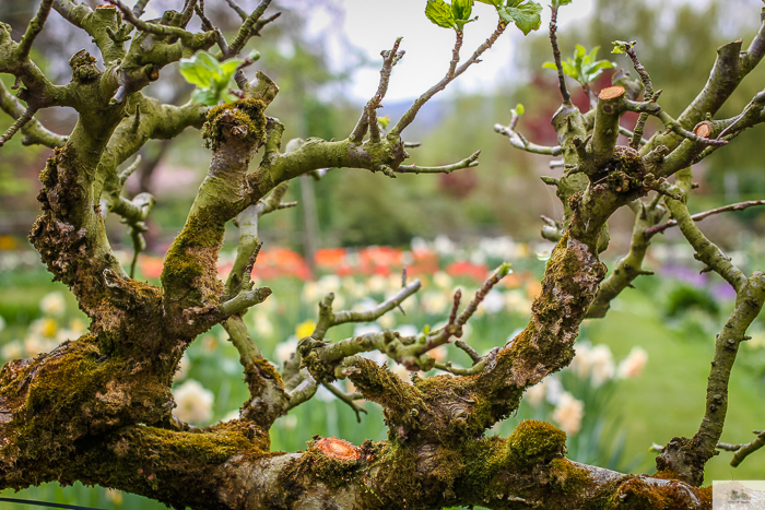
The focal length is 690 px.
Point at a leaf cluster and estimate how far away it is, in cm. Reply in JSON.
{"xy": [211, 76], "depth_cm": 42.8}
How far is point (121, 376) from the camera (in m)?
0.582
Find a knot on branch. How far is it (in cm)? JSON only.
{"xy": [235, 122], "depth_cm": 55.6}
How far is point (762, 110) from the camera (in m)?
0.525
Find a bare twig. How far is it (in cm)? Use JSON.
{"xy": [446, 81], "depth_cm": 54.5}
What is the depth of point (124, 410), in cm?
57.7
